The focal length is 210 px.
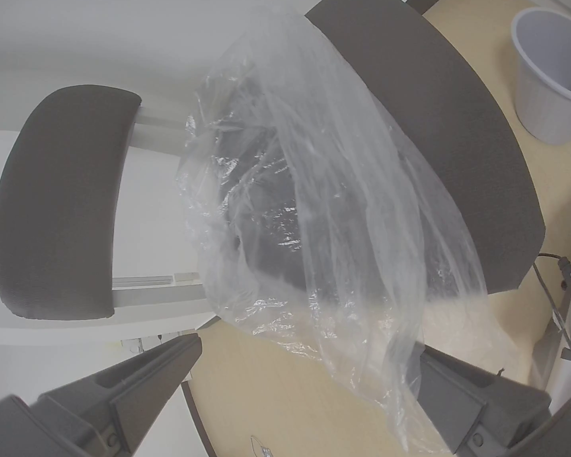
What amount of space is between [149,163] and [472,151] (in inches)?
18.76

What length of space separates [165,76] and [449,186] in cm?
64.8

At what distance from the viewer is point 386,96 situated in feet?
0.463

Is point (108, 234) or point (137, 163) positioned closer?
point (108, 234)

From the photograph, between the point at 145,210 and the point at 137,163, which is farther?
the point at 145,210

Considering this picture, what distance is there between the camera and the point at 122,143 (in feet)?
0.914

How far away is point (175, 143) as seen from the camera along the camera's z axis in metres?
0.366

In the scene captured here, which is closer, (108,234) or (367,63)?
(367,63)

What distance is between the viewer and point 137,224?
47.6cm

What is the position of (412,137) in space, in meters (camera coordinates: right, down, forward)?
(0.091, -0.067, 0.127)

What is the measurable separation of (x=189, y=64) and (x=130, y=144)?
0.971 ft

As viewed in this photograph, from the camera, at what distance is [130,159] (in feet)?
1.097

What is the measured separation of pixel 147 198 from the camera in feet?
1.391

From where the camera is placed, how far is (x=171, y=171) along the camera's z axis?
39.2cm

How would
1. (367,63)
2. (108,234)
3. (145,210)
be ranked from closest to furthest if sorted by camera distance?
1. (367,63)
2. (108,234)
3. (145,210)

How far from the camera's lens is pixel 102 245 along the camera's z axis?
0.228 metres

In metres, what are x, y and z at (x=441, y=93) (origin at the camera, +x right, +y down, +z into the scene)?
(0.111, -0.099, 0.110)

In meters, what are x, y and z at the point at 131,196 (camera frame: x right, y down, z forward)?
(-0.353, -0.077, 0.404)

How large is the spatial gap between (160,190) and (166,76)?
31.8 cm

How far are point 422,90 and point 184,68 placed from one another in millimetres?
578

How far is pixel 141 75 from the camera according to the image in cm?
39.1

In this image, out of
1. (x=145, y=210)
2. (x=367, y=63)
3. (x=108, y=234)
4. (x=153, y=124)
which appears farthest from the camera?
(x=145, y=210)

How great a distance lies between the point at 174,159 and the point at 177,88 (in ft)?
0.899
